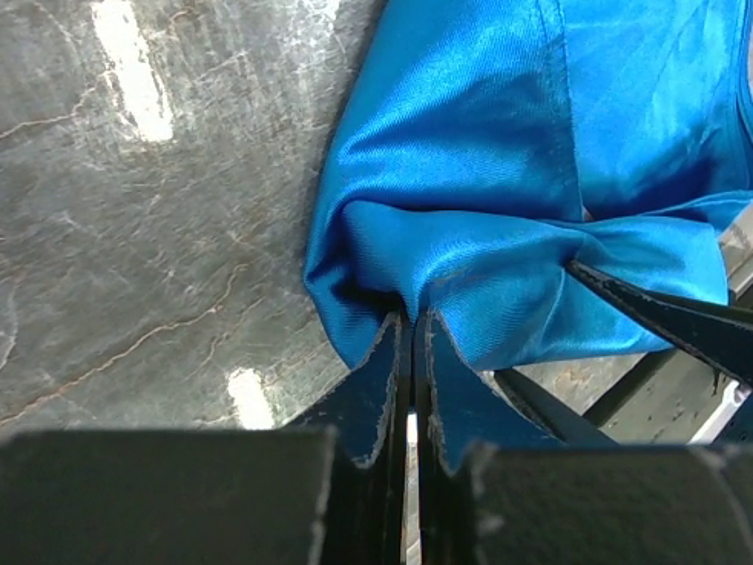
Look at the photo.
What's the straight-line gap from fingertip to the cloth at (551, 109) (centimeters)? Roughly 8.9 centimeters.
